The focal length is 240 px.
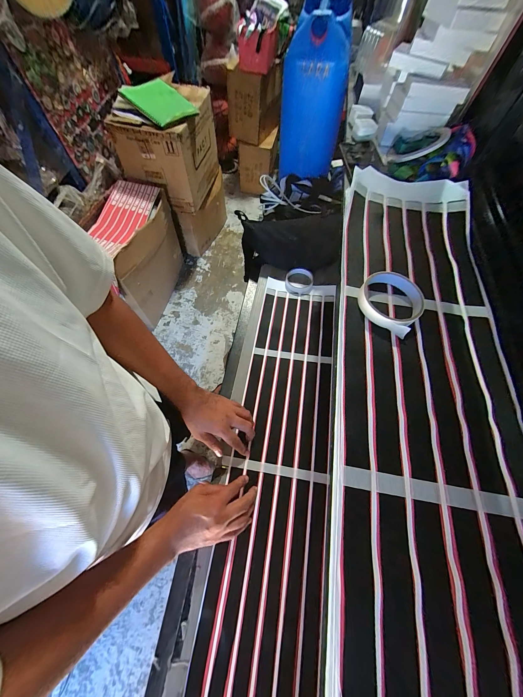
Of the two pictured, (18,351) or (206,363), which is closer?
(18,351)

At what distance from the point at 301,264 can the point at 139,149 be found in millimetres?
1208

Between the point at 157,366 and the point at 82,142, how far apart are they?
1577mm

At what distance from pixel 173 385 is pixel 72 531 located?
0.803ft

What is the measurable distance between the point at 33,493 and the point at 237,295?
1.590 metres

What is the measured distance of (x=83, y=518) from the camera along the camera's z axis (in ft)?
0.785

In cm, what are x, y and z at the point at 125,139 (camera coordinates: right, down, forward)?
(-70.6, -108.4, 126.9)

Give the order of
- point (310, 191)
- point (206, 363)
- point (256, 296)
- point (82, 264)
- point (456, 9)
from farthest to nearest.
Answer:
point (206, 363)
point (310, 191)
point (256, 296)
point (456, 9)
point (82, 264)

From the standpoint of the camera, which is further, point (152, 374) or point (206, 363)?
point (206, 363)

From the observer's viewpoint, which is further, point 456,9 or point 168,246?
point 168,246

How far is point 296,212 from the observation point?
0.751 metres

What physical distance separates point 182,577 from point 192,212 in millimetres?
1675

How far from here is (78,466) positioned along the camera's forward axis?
9.78 inches

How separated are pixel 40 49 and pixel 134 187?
0.566 metres

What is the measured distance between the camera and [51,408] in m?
0.218

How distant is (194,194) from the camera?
145.1cm

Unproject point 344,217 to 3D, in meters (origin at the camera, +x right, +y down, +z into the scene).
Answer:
(0.144, -0.228, 0.427)

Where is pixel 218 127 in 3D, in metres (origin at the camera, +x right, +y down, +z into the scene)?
(-0.386, -1.965, 2.175)

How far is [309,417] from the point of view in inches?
23.19

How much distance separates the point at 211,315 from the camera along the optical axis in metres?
1.644

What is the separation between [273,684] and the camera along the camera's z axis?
40.0cm

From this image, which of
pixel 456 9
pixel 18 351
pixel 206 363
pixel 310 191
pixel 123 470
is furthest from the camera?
pixel 206 363

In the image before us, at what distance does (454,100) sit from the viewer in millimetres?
476
